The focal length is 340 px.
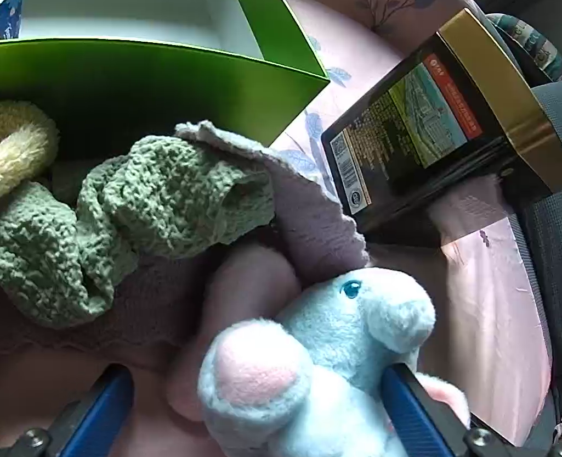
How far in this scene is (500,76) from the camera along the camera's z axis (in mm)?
131

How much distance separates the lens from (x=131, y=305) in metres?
0.104

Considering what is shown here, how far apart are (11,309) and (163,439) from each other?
76 mm

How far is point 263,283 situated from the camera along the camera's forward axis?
129 millimetres

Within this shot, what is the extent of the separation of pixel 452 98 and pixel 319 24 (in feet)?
0.890

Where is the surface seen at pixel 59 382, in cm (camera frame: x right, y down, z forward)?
(-8.3, 5.4, 9.5)

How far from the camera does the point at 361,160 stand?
0.214 m

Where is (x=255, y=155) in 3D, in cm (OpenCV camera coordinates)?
(-0.7, -2.1, 9.6)

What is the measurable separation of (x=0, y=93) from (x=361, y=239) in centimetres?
15.1

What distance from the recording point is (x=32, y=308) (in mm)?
75

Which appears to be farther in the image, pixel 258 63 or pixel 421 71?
pixel 421 71

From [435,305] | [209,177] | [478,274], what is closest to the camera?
[209,177]

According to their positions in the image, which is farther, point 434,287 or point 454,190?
point 434,287

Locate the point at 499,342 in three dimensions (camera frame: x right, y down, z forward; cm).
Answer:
(24.2, 11.4, 29.7)

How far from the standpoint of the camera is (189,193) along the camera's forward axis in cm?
9.1

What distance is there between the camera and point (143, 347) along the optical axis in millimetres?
120

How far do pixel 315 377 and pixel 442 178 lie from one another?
0.420 feet

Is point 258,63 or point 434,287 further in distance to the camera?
point 434,287

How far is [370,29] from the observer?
47.8cm

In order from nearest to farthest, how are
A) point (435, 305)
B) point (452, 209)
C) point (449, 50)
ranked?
point (449, 50), point (452, 209), point (435, 305)

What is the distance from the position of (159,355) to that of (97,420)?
49 mm

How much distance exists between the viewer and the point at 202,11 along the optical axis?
0.242 meters
